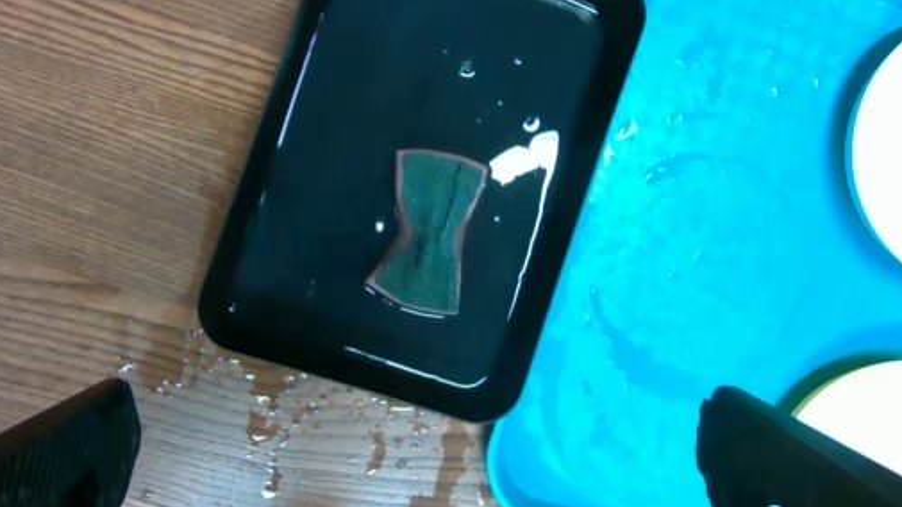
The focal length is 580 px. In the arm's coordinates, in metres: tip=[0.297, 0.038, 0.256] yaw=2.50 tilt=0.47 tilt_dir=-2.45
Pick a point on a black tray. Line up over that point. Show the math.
Black tray: pixel (467, 29)
Going straight down, the gripper lands at: (367, 259)
Offset right in the picture ≈ 0.059 m
Offset up in the picture ≈ 0.141 m
Picture right, in the arm's axes = (cos(yaw), sin(yaw)) = (cos(2.50), sin(2.50)) = (-0.801, 0.598)
Picture up, in the arm's axes = (-sin(yaw), cos(yaw)) = (-0.598, -0.801)
Move = offset right × picture right + offset up × picture up = 0.059 × (-0.801, 0.598) + 0.141 × (-0.598, -0.801) = (-0.132, -0.078) m
New position = tip + move = (0.297, 0.038) + (-0.132, -0.078) = (0.165, -0.040) m
Distance to move = √((-0.132)² + (-0.078)²) = 0.153 m
Lined up to begin with (within 0.02 m)? 0.153 ≥ 0.02, so no
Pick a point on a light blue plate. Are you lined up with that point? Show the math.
Light blue plate: pixel (733, 286)
Going straight down, the gripper lands at: (367, 259)
Offset right in the picture ≈ 0.240 m
Offset up in the picture ≈ -0.018 m
Picture right, in the arm's axes = (cos(yaw), sin(yaw)) = (cos(2.50), sin(2.50)) = (-0.801, 0.598)
Picture up, in the arm's axes = (-sin(yaw), cos(yaw)) = (-0.598, -0.801)
Move = offset right × picture right + offset up × picture up = 0.240 × (-0.801, 0.598) + (-0.018) × (-0.598, -0.801) = (-0.181, 0.158) m
New position = tip + move = (0.297, 0.038) + (-0.181, 0.158) = (0.116, 0.196) m
Distance to move = √((-0.181)² + 0.158²) = 0.240 m
Lined up (within 0.02 m)? 0.240 ≥ 0.02, so no
